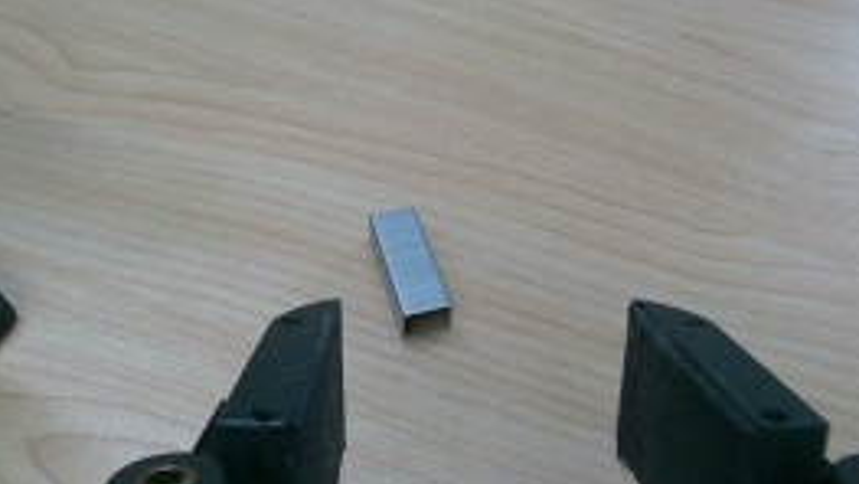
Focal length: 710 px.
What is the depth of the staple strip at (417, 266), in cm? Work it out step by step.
Real span: about 1.3 cm
Edge pixels: (385, 278), (435, 260)
Apparent span = sqrt((435 - 385)^2 + (278 - 260)^2) = 53 px
Depth = focal length * real span / apparent span = 710 * 1.3 / 53 = 17.4 cm
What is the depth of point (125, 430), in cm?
16.1
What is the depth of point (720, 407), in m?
0.075
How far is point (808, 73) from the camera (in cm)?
25.0
